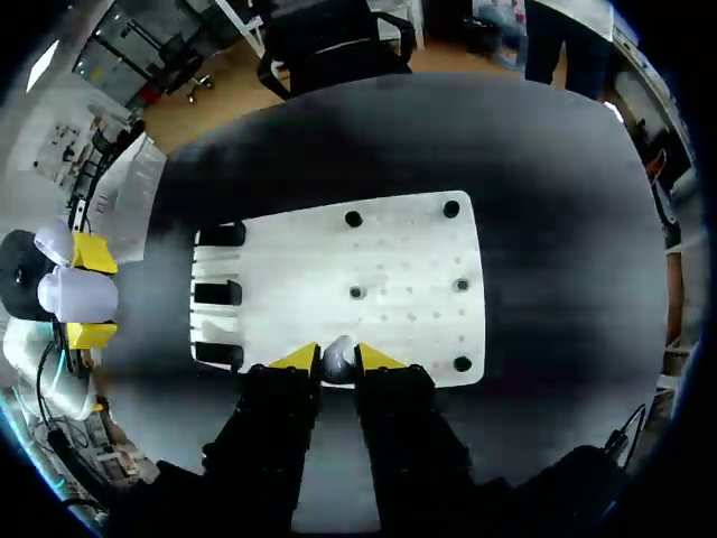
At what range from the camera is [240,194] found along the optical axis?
0.250 m

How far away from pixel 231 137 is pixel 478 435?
0.458 meters

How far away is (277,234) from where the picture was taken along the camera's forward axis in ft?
0.710

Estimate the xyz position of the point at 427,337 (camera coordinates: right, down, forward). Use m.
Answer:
(0.062, 0.058, 0.166)

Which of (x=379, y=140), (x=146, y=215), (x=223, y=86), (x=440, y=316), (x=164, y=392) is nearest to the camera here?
(x=440, y=316)

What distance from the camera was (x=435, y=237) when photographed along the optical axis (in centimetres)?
17.7

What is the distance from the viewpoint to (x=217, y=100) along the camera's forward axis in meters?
1.621

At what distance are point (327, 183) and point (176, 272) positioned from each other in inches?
9.20

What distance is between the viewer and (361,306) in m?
0.184

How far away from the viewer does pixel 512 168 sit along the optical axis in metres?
0.172

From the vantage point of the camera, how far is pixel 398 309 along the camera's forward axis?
176mm

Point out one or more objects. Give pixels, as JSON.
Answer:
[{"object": "earbud", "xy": [340, 358]}]

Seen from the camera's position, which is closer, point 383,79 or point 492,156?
point 492,156

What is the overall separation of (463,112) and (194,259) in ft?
1.146

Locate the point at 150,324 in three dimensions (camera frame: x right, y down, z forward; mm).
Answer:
(-301, 98, 266)

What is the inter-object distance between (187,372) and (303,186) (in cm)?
27.0

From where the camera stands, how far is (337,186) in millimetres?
216

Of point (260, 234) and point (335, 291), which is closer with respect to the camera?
point (335, 291)
